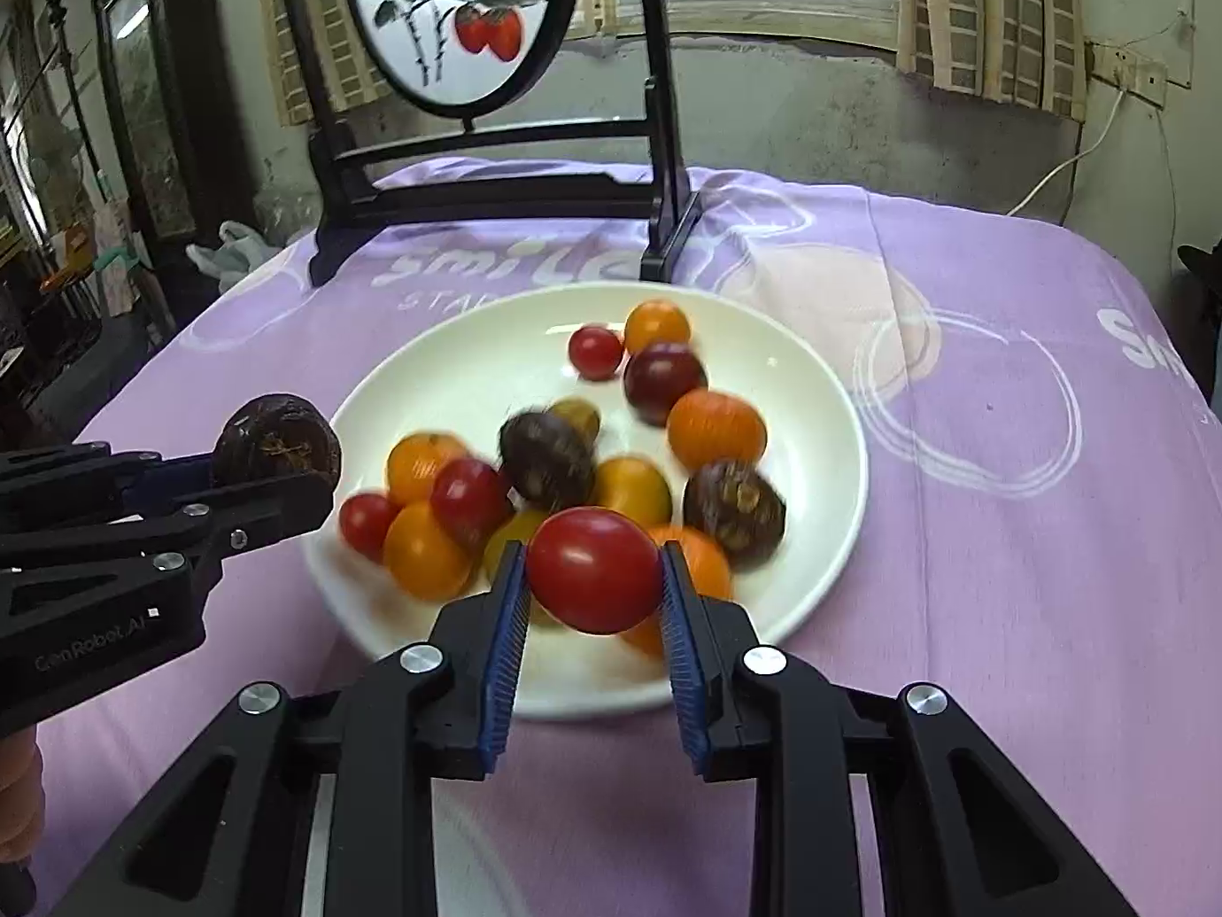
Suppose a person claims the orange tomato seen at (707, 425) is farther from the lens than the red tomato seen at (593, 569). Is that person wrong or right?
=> right
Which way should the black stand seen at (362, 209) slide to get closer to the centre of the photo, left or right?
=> right
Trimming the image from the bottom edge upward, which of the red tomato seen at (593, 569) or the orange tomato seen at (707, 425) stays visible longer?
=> the orange tomato
